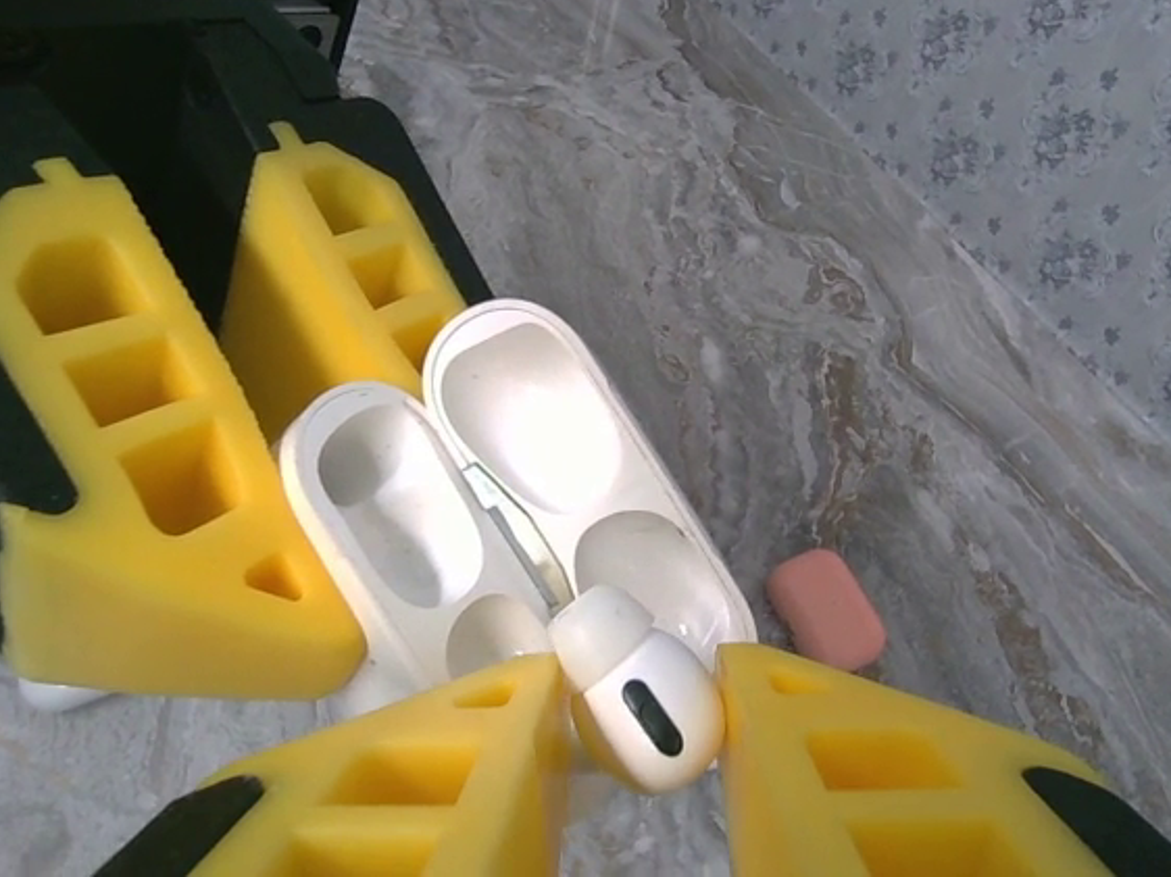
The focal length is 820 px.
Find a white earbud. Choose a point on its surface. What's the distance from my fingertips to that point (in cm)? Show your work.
Where the fingertips would meet: at (641, 685), depth ≈ 9.4 cm
White earbud: at (642, 694), depth ≈ 8.5 cm
Ahead = object depth − fingertip depth = 8.5 − 9.4 = -0.9 cm
Right of the fingertips ≈ 0.0 cm
Down from the fingertips ≈ -0.2 cm
Distance = √(ahead² + right² + down²) = √((-0.9)² + 0.0² + (-0.2)²) = 0.9 cm
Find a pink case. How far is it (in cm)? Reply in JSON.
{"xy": [826, 609], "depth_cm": 39.0}
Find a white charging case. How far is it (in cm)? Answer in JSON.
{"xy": [494, 482], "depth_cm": 9.7}
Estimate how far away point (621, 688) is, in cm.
8.5
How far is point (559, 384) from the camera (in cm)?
10.4
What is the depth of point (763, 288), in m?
0.539
